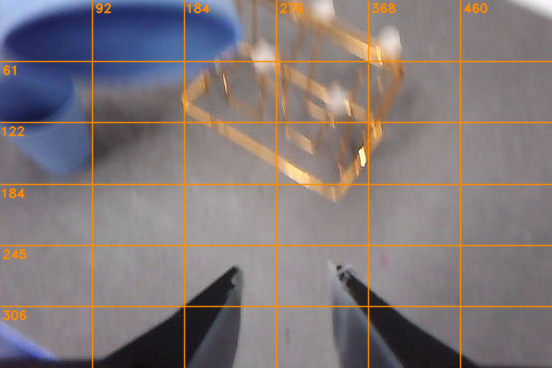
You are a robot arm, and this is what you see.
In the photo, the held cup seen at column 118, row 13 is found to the left of the gripper.
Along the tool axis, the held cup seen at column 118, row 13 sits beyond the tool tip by 15.9cm.
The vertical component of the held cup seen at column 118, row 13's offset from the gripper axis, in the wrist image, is 7.4cm up.
